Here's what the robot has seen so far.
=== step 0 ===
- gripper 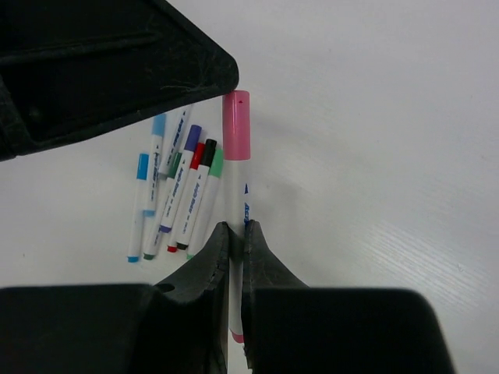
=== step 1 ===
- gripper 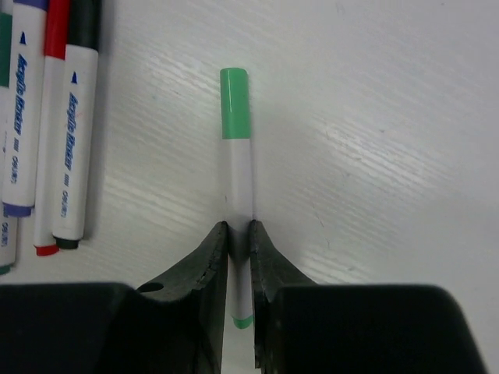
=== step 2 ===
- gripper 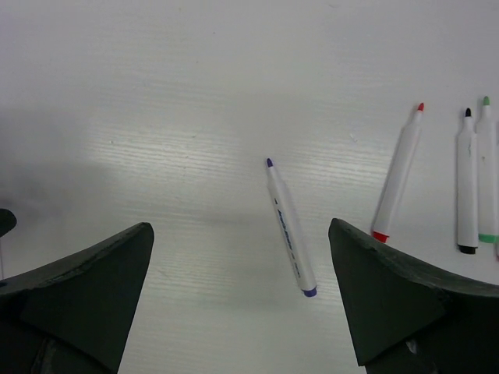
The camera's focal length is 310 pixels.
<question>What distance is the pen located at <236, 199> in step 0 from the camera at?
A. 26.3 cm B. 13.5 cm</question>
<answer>B.</answer>
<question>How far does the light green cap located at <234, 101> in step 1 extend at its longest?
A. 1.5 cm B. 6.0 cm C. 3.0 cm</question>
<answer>C.</answer>
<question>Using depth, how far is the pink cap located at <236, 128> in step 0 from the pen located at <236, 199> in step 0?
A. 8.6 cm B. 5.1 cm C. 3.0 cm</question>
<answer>C.</answer>
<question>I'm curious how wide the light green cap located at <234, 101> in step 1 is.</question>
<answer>1.2 cm</answer>
